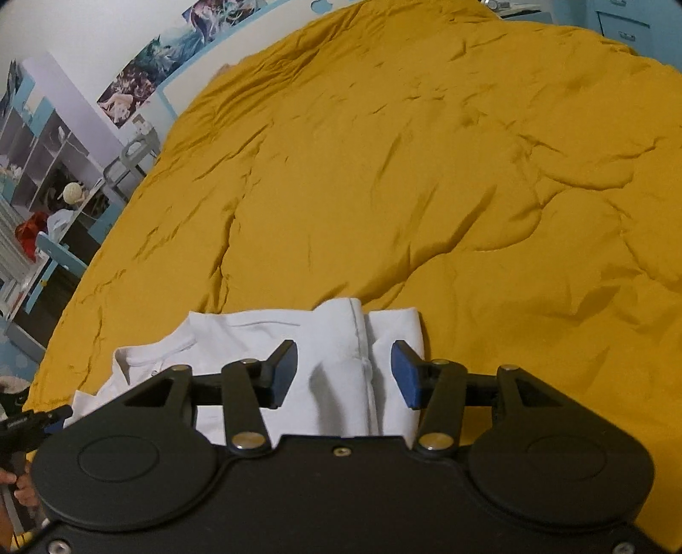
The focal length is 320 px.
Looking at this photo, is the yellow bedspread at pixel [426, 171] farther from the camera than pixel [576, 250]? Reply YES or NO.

YES

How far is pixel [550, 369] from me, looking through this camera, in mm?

125 mm

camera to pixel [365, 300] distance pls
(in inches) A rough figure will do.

9 in

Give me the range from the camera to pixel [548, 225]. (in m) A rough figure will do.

0.17 m

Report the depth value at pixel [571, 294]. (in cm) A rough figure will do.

14 cm

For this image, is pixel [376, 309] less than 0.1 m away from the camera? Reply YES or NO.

NO

